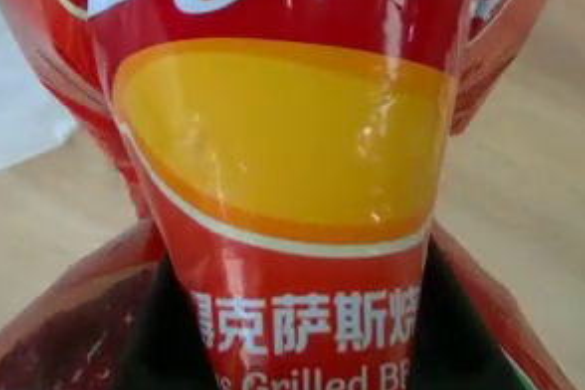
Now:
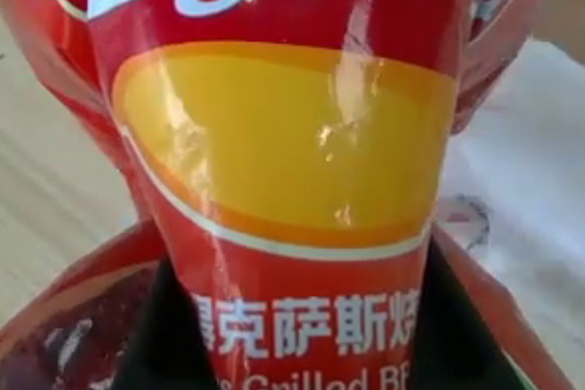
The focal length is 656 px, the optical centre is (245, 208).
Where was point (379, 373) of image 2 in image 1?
on the gripper
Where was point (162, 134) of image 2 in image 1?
moved
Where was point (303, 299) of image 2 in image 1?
moved
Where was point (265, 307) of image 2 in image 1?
moved
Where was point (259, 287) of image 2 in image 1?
moved
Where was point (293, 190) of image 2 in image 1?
moved
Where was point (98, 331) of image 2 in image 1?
on the gripper
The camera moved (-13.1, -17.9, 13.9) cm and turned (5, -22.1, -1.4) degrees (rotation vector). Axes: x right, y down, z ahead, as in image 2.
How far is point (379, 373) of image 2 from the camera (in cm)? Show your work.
Match in image 1: it moves with the camera, so can't triangulate
Depth ≈ 6.8 cm
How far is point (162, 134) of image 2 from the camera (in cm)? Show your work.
Match in image 1: it moved, so can't triangulate
Depth ≈ 6.4 cm
